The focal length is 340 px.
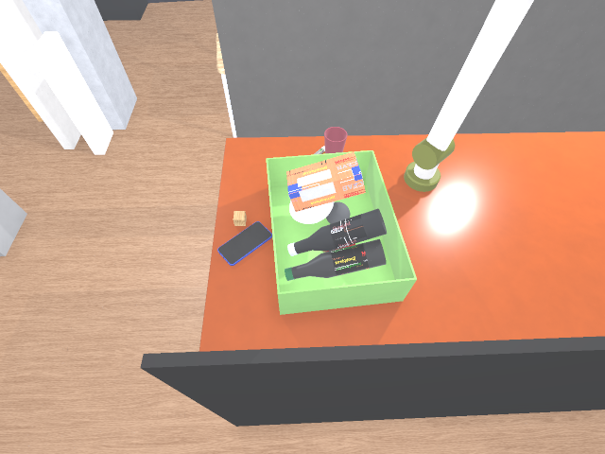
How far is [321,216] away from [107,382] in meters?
1.132

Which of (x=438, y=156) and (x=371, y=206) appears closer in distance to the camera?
(x=438, y=156)

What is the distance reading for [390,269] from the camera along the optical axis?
2.893 feet

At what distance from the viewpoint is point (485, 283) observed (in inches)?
34.09

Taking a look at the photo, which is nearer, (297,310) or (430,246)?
(297,310)

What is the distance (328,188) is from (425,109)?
80.7cm

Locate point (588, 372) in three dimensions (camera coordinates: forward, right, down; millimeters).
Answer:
(662, 551, 280)

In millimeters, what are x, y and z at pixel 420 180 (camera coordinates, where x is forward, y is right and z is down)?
(1014, 348, -138)

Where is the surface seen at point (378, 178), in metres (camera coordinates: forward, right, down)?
(0.922, 0.205, -0.131)

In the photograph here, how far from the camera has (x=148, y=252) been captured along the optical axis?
1.693 meters

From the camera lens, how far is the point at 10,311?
1.513m

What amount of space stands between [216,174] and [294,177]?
4.010 feet

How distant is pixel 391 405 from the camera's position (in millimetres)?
953

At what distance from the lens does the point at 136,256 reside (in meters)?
1.677

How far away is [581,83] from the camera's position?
132.5cm

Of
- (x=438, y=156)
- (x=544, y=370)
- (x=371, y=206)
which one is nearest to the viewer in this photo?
(x=544, y=370)

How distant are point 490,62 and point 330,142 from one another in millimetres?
437

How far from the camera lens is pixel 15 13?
166.2 centimetres

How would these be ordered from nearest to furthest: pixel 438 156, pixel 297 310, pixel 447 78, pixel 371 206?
pixel 297 310 < pixel 438 156 < pixel 371 206 < pixel 447 78

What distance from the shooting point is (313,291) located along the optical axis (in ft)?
2.377

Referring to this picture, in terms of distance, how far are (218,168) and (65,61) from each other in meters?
0.902

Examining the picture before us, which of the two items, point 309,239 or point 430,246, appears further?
point 430,246

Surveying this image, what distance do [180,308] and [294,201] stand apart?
0.957m
